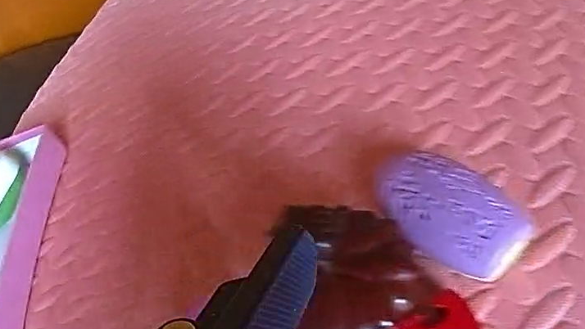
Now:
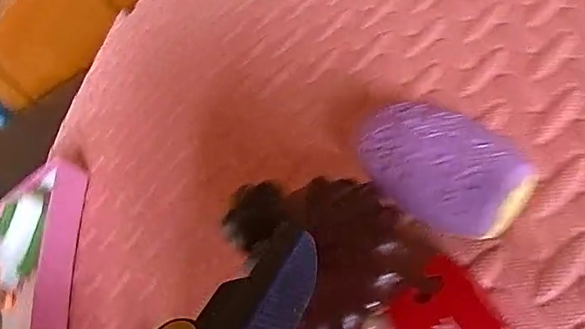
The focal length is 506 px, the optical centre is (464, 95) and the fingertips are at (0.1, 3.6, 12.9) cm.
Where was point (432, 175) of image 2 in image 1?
[450, 221]
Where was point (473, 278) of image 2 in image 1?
[472, 312]
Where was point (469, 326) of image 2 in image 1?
out of view
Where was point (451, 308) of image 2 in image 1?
out of view
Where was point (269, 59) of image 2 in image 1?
[279, 80]
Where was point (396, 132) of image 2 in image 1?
[420, 178]
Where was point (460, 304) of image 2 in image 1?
out of view
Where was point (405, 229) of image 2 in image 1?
[416, 263]
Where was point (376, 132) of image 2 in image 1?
[401, 175]
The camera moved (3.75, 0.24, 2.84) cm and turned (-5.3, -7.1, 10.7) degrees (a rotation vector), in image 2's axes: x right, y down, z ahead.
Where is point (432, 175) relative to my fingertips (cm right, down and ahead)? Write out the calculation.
Match in image 1: (450, 221)
Lens distortion: small
With the camera's turn undone = (450, 221) rotated by (5.3, 7.1, -10.7) degrees = (531, 168)
Shift in x = 531 − 432 = 99 px
Pixels from centre = 531 − 464 = 67 px
Depth = (focal length × move right − pixels from centre × move ahead) / shift = (506 × 3.75 − 67 × 2.84) / 99 = (1897.5 − 190.28) / 99 = 1707.22 / 99 = 17.2 cm
Right of the camera = (x − centre x) × depth / focal length = (432 − 464) × 17.2 / 506 = -1.1 cm
Down from the camera = (y − centre y) × depth / focal length = (175 − 95) × 17.2 / 506 = 2.7 cm
From the fingertips = (right, down, depth) − fingertips = (-1.1, 2.7, 17.2) − (0.1, 3.6, 12.9) = (-1.2, -0.9, 4.3) cm
Would the fingertips close on that exact spot? no
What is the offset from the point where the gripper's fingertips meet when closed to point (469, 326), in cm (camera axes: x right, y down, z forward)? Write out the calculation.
Match in image 1: out of view, so can't triangulate
Depth by eye ≈ 14.6 cm
Right of the camera ≈ 0.1 cm
Down from the camera ≈ 7.2 cm
From the fingertips = (right, down, depth) − fingertips = (0.1, 7.2, 14.6) − (0.1, 3.6, 12.9) = (0.0, 3.6, 1.7) cm
Would the fingertips close on that exact spot? no
